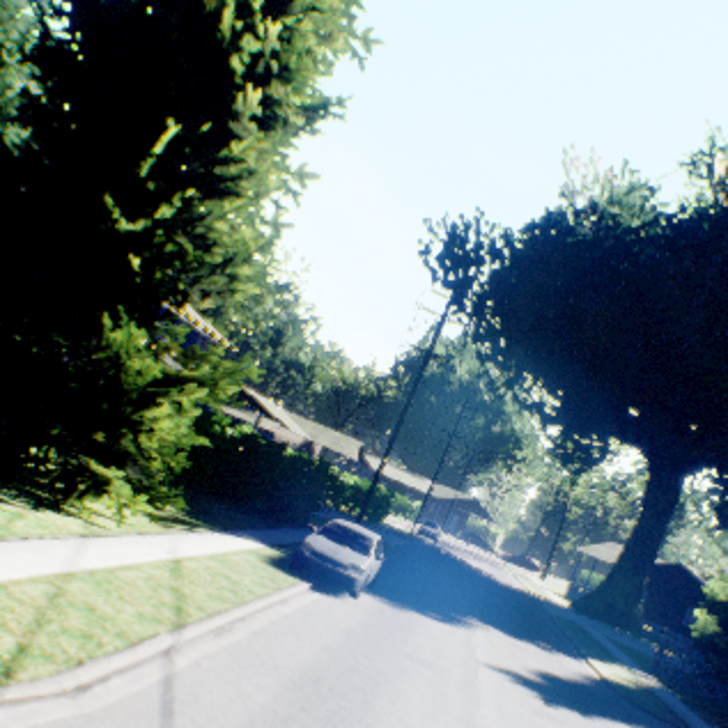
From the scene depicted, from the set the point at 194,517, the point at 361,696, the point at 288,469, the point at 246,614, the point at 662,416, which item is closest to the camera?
the point at 361,696

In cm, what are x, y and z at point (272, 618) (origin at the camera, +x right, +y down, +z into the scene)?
(-163, 466, 1298)

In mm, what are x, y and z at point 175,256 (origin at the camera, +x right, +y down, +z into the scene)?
(-3773, -2058, 16301)

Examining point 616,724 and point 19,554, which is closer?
point 19,554

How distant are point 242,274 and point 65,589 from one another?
30.7 feet

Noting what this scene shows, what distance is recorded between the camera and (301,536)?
26943 millimetres

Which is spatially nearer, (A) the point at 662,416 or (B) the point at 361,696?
(B) the point at 361,696

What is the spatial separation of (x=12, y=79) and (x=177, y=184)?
1173cm

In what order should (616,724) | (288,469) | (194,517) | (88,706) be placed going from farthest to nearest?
(288,469)
(194,517)
(616,724)
(88,706)

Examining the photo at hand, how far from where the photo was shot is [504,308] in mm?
50194

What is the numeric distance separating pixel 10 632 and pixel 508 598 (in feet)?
109

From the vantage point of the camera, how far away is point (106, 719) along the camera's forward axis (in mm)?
6672

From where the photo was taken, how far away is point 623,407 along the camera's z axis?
4836cm

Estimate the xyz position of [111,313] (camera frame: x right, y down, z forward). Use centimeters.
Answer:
(-584, -100, 1860)

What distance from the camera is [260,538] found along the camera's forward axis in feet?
72.2

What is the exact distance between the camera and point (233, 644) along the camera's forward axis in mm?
10549

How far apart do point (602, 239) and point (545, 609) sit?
2664cm

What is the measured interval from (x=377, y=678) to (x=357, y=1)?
16.0 m

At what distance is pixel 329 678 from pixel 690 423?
40.9m

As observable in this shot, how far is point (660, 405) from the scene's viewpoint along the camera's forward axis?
147 feet

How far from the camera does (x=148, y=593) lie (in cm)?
1113

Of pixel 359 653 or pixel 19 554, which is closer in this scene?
pixel 19 554

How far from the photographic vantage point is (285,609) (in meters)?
14.2
